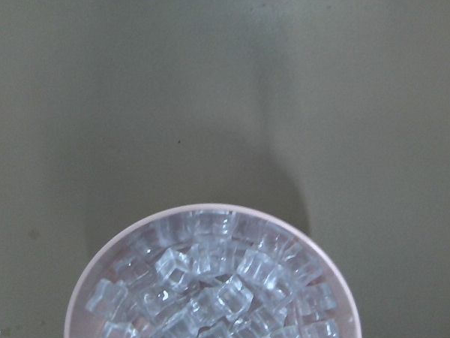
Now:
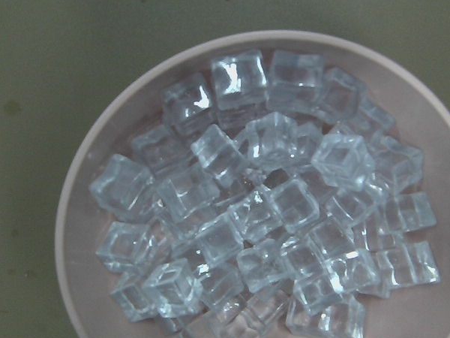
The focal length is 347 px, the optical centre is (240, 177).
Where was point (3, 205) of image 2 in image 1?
[32, 303]
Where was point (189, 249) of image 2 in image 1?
[162, 336]
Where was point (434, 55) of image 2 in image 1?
[342, 163]
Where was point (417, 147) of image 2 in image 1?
[313, 253]
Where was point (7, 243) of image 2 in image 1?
[37, 331]
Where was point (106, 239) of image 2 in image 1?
[103, 333]
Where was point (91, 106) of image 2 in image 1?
[90, 226]
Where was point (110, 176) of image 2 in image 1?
[98, 297]
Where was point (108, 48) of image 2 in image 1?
[99, 184]
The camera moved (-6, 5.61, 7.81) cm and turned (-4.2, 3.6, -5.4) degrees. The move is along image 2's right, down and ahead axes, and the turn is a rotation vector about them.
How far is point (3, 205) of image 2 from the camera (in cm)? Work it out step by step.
Same point in image 1: (32, 303)
Lens distortion: small
Corrected for the turn = (32, 303) rotated by (4.2, -3.6, 5.4) degrees = (-4, 258)
Disparity in y = 258 − 205 = 53 px
Pixels from centre = 258 − 177 = 81 px
Depth = (focal length × move down − pixels from centre × move ahead) / disparity = (347 × 5.61 − 81 × 7.81) / 53 = (1946.67 − 632.61) / 53 = 1314.06 / 53 = 24.8 cm
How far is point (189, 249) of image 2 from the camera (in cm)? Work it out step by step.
Same point in image 1: (162, 336)
Lens distortion: small
Corrected for the turn = (162, 336) rotated by (4.2, -3.6, 5.4) degrees = (128, 300)
Disparity in x = 128 − 189 = -61 px
Pixels from centre = 128 − 240 = -112 px
Depth = (focal length × move right − pixels from centre × move ahead) / disparity = (347 × (-6) − (-112) × 7.81) / (-61) = (-2082 − (-874.72)) / (-61) = -1207.28 / (-61) = 19.8 cm
